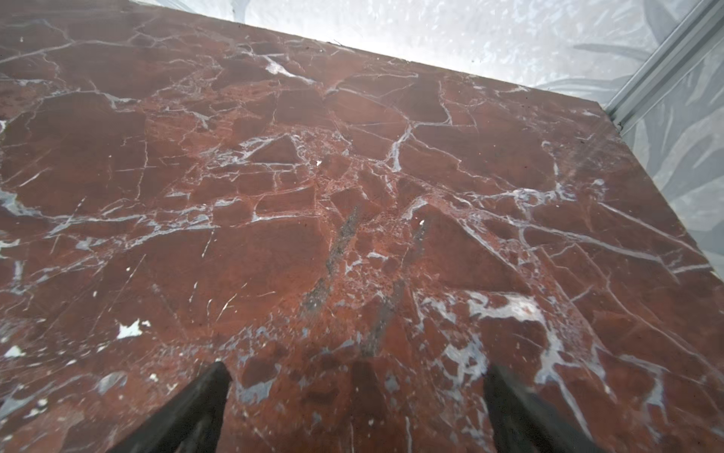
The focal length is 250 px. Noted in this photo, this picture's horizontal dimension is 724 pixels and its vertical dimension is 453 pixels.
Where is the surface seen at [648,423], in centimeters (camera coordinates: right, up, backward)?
(16.5, -10.2, -14.2)

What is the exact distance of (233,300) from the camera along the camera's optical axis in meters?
0.154

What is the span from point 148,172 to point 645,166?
58.4cm

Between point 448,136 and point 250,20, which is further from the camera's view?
point 250,20

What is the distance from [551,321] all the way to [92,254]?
0.299m

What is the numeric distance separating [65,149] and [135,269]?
137 mm

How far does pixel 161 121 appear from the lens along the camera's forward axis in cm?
23.7

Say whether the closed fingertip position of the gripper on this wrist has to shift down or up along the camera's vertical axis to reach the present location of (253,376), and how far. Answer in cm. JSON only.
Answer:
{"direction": "down", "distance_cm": 2.2}

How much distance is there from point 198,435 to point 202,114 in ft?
0.836

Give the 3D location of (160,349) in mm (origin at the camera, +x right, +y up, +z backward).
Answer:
(-102, -60, -135)

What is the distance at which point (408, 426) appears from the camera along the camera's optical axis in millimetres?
129

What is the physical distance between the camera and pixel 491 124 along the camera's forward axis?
29.9cm

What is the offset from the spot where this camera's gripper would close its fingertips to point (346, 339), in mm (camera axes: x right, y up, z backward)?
(-3, -10, -54)

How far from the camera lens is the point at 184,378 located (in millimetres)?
129

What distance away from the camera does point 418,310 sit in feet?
0.536

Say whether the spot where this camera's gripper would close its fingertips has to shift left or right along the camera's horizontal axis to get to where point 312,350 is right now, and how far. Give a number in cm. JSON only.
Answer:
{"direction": "left", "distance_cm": 2.2}

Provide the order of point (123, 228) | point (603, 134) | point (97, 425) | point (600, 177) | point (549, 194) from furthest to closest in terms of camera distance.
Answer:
point (603, 134), point (600, 177), point (549, 194), point (123, 228), point (97, 425)

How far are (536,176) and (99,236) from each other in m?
0.364

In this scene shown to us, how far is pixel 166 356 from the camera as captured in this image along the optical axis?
0.134 meters

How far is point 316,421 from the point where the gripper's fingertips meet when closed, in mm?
52

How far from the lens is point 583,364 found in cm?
15.6

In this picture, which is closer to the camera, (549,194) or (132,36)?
(549,194)

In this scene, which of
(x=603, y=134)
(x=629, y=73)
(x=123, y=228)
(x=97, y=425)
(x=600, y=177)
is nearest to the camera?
(x=97, y=425)

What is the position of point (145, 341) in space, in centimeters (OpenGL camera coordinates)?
(-11.1, -5.7, -13.6)

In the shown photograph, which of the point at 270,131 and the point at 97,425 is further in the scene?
the point at 270,131

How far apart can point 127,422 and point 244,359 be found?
0.053 m

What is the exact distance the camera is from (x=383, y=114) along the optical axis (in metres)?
0.285
